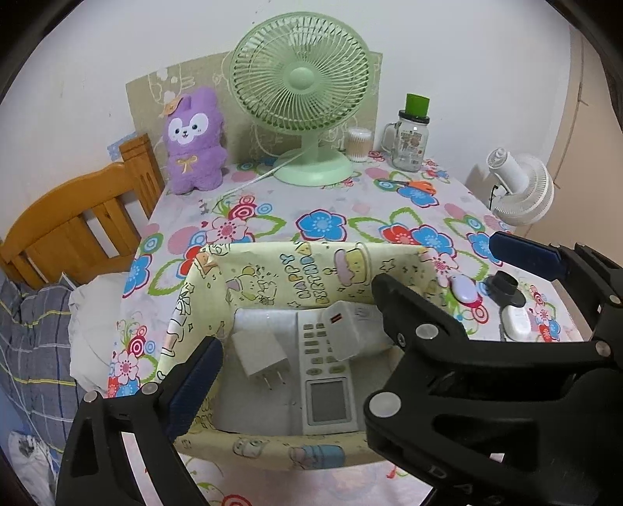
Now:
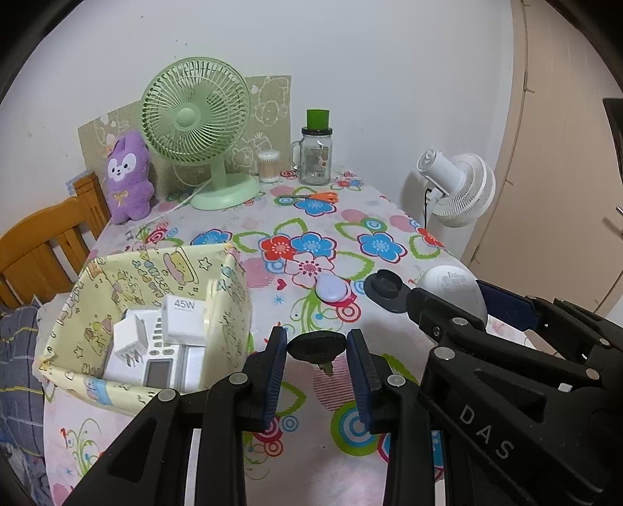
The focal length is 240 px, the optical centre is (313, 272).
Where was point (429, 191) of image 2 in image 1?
[496, 188]
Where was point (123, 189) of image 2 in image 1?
[191, 154]
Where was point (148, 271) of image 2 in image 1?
[302, 268]
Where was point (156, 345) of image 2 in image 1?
[315, 362]
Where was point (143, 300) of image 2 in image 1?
[273, 300]
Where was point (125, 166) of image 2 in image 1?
[195, 127]
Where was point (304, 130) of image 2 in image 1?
[401, 114]
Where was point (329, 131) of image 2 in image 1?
[427, 120]
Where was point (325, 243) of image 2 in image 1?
[443, 240]
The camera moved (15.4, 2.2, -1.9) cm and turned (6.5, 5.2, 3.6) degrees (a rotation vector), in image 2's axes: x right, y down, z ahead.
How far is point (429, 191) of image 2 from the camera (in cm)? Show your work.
In image 1: (496, 188)
Lens distortion: too large to triangulate
Depth by eye ≈ 69.7 cm
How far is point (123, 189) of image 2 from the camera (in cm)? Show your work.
In image 1: (191, 154)
Lens distortion: too large to triangulate
Depth by eye ≈ 39.6 cm
